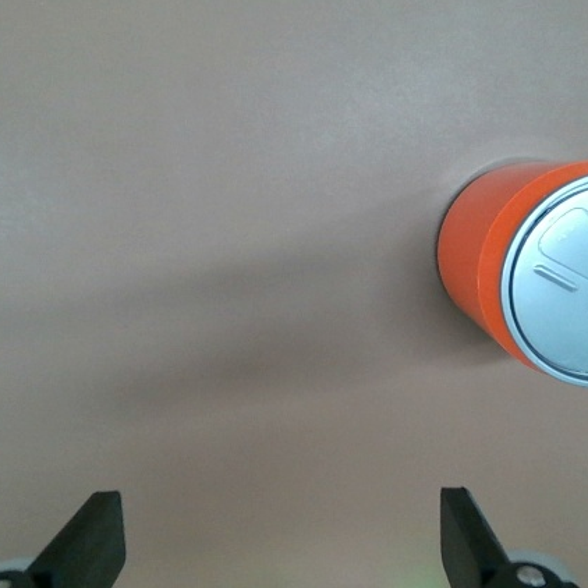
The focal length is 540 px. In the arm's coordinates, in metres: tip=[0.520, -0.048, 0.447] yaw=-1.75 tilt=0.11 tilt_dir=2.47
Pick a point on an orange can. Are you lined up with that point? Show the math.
Orange can: pixel (587, 279)
Going straight down, the gripper lands at: (325, 267)
Offset right in the image ~ 0.199 m
Offset up in the image ~ 0.022 m (measured parallel to the ground, though from here the point appears below the landing spot)
Image right, in the arm's axes = (cos(yaw), sin(yaw)) = (cos(-1.75), sin(-1.75)) = (-0.178, -0.984)
Image up, in the arm's axes = (-sin(yaw), cos(yaw)) = (0.984, -0.178)
Move = offset right * image right + offset up * image up = 0.199 * (-0.178, -0.984) + 0.022 * (0.984, -0.178) = (-0.014, -0.200) m
Goal = tip + move = (0.520, -0.048) + (-0.014, -0.200) = (0.506, -0.248) m
Length of the move = sqrt((-0.014)**2 + (-0.200)**2) = 0.200 m
Lined up (within 0.02 m)? 0.200 >= 0.02, so no
